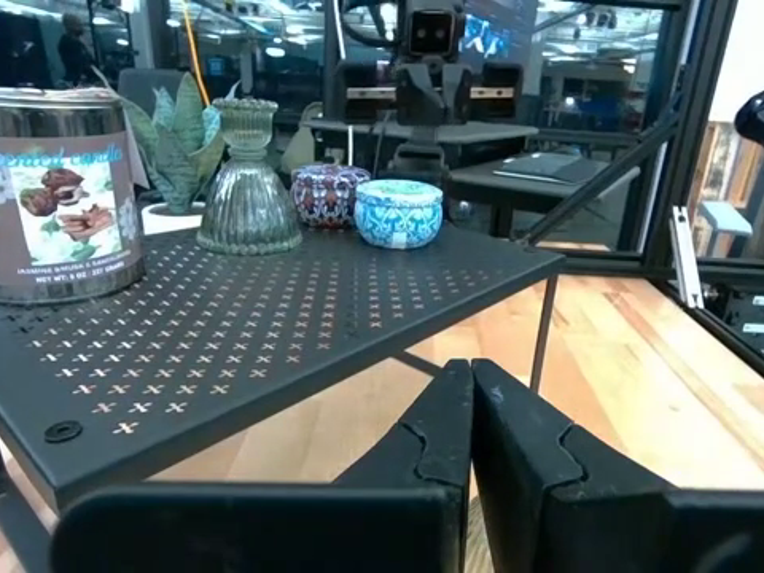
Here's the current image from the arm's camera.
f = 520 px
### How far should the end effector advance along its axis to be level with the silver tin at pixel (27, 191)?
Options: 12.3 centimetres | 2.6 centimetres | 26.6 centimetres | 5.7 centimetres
12.3 centimetres

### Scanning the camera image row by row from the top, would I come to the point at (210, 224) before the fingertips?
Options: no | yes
yes

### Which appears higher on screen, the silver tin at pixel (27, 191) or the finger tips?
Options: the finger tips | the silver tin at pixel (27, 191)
the silver tin at pixel (27, 191)

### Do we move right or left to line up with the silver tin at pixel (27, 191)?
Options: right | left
left

